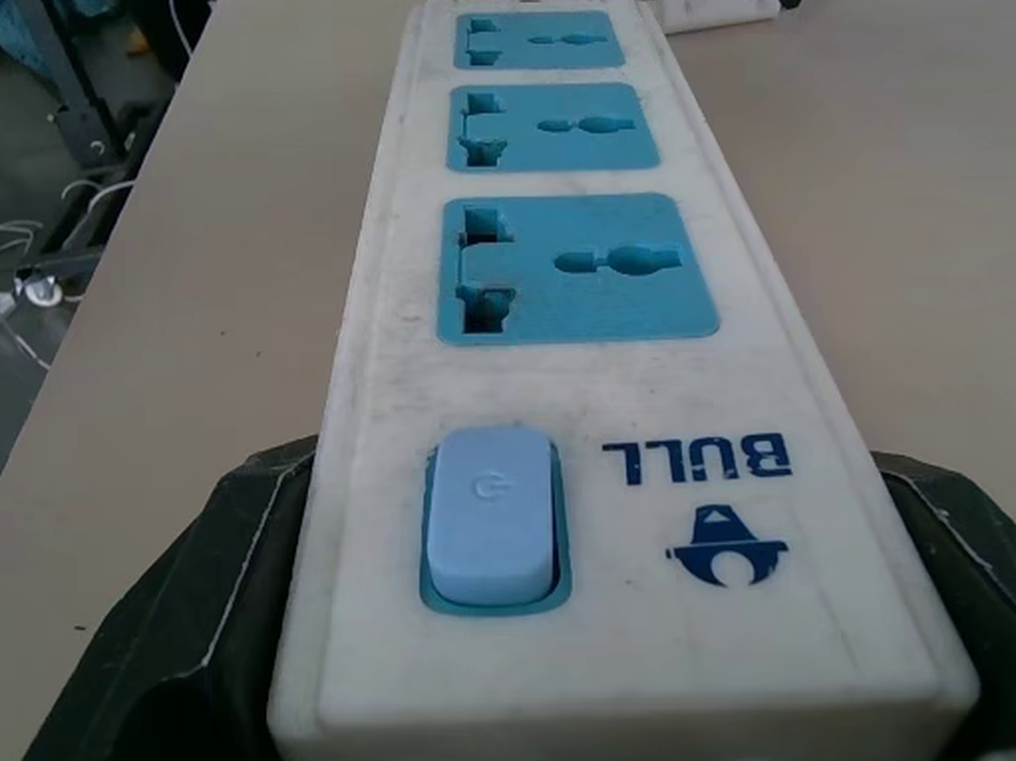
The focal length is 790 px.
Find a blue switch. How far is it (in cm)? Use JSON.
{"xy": [490, 531], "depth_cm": 6.5}
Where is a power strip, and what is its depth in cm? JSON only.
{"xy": [609, 561], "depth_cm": 6.7}
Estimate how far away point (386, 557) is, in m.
0.067
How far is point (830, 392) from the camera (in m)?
0.082
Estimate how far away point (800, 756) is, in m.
0.062
